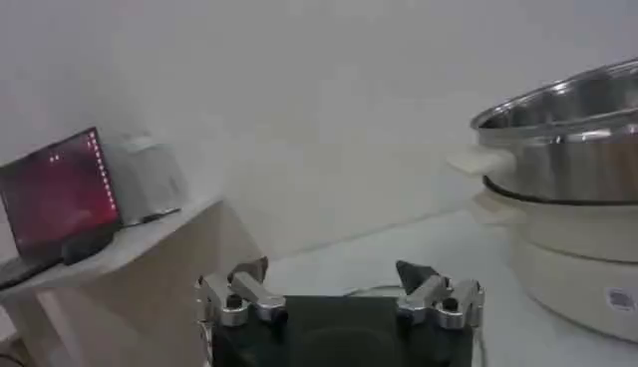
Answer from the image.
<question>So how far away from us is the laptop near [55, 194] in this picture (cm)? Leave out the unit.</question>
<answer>85.7</answer>
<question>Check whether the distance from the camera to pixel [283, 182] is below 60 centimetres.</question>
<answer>no</answer>
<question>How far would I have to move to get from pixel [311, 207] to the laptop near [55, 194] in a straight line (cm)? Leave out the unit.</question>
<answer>67.8</answer>
